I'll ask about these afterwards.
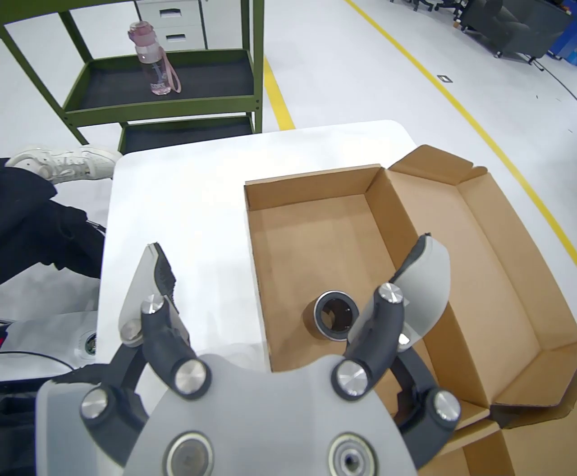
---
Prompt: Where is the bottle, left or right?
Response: Left

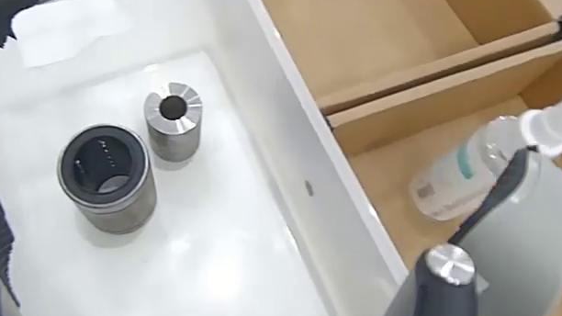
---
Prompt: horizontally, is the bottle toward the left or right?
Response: Right

